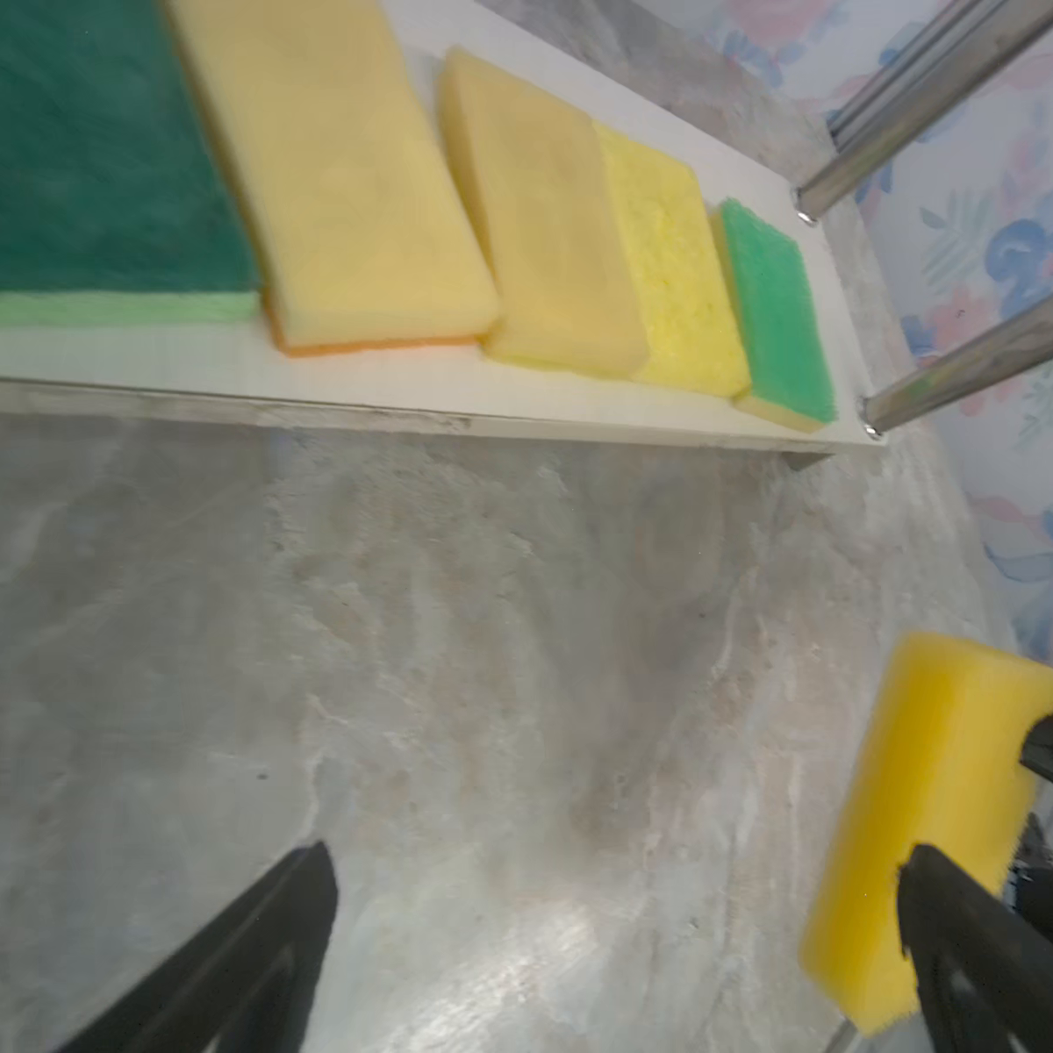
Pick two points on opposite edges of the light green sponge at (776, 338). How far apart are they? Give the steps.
Physical size: about 11.8 cm
Opposite edges: (762, 220), (787, 426)
Apparent size = sqrt((787 - 762)^2 + (426 - 220)^2) = 208 px
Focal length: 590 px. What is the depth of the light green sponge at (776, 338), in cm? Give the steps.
Depth = focal length * physical size / apparent size = 590 * 11.8 / 208 = 33.5 cm
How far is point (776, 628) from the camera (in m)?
0.39
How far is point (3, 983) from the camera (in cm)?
15.4
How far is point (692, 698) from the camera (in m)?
0.33
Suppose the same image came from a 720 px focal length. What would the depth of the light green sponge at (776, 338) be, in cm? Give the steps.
Depth = focal length * physical size / apparent size = 720 * 11.8 / 208 = 40.8 cm
